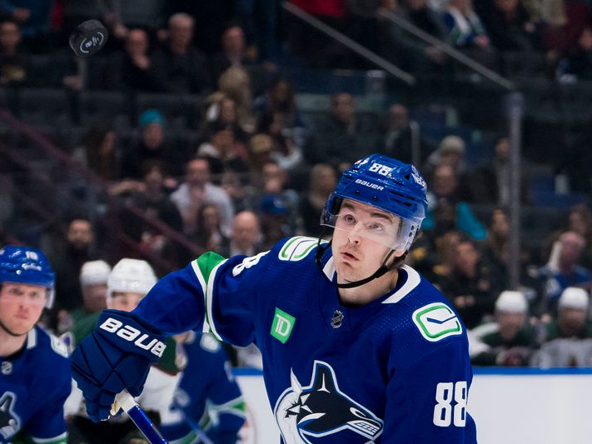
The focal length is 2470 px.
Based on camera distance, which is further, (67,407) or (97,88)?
(97,88)

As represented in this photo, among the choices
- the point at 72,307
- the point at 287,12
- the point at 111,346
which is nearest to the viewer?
the point at 111,346

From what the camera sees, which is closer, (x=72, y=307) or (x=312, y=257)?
(x=312, y=257)

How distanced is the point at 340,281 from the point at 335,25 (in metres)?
11.9

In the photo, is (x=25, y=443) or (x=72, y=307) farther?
(x=72, y=307)

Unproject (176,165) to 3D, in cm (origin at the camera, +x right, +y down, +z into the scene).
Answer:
(-65, -31, 1343)

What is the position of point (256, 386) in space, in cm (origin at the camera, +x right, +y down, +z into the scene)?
(-16, 69, 1030)

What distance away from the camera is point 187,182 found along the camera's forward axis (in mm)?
12835

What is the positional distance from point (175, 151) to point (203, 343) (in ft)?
14.1

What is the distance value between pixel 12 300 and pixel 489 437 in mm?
3009

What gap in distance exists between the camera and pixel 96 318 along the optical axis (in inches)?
400

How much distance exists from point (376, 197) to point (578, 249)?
845 cm

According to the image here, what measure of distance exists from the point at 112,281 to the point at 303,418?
12.0 feet

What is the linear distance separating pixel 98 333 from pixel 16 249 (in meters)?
2.44

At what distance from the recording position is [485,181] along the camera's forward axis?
45.3 feet

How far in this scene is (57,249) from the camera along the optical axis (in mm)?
11967

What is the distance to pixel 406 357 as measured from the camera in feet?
17.7

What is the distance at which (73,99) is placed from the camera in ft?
46.6

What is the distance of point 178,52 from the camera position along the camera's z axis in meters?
15.4

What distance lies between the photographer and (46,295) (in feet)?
26.8

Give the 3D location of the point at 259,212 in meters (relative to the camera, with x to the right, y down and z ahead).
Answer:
(-0.19, -0.05, 12.52)

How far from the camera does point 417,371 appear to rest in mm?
5344

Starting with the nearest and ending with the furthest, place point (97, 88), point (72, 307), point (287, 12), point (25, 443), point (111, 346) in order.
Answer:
1. point (111, 346)
2. point (25, 443)
3. point (72, 307)
4. point (97, 88)
5. point (287, 12)
